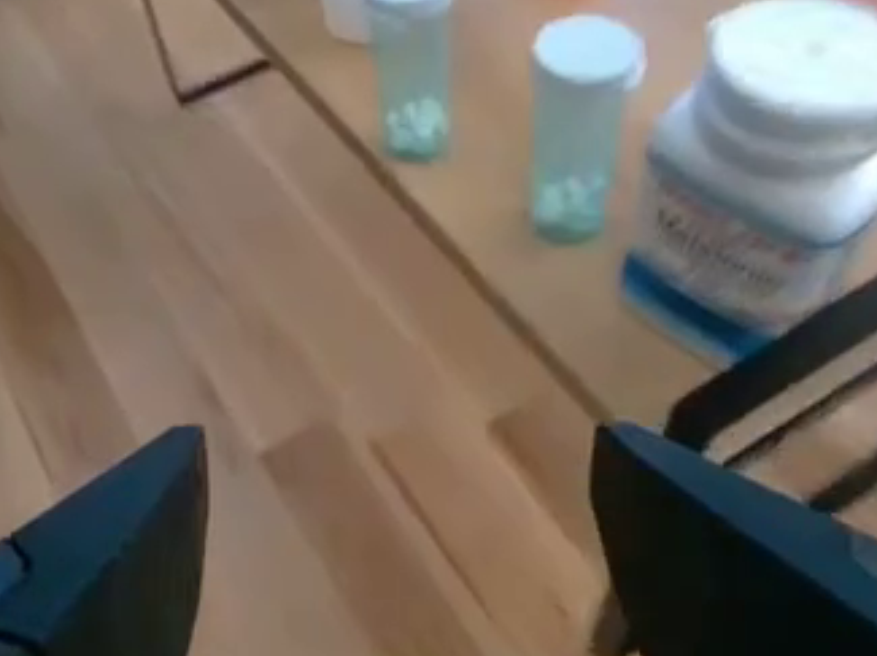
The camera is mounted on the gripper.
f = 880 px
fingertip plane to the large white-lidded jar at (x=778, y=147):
3.0 inches.
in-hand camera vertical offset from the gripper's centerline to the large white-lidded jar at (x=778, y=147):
Up 1.0 inches.
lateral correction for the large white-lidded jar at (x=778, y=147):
Right 3.1 inches.
